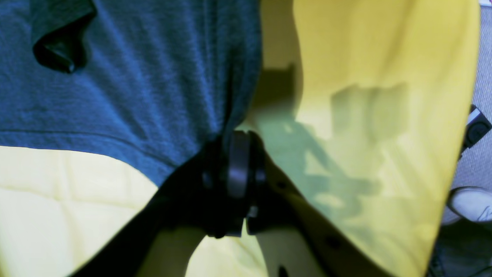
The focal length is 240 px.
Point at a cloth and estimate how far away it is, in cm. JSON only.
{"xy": [157, 93], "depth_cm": 19.6}
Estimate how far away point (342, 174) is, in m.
0.192
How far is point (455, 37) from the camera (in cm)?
14.3
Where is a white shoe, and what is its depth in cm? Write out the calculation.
Pixel: (473, 202)
Edges: (470, 221), (484, 189)
Size in the image = √((484 - 470)² + (221 - 189)²) = 35 px
Physical size ≈ 11.2 cm
Depth = focal length · physical size / size in the image = 240 · 11.2 / 35 = 76.8 cm
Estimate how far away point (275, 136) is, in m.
0.198
